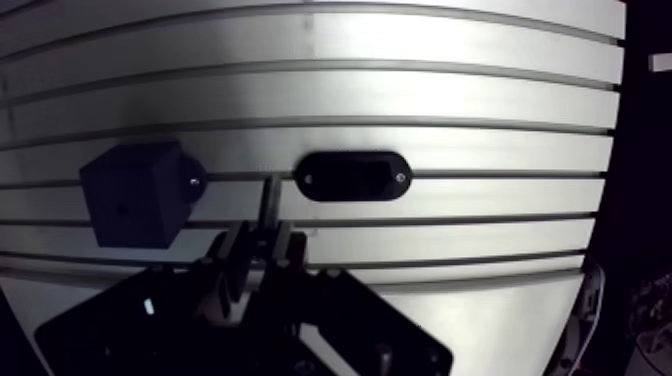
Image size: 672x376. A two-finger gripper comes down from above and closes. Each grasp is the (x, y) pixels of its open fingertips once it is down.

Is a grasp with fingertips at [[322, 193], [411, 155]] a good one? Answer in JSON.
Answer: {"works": false, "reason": "finger_hits_object"}

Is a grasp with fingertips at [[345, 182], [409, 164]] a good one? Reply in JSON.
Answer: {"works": false, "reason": "finger_hits_object"}

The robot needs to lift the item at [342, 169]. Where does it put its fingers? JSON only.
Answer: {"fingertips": [[349, 143], [354, 203]]}

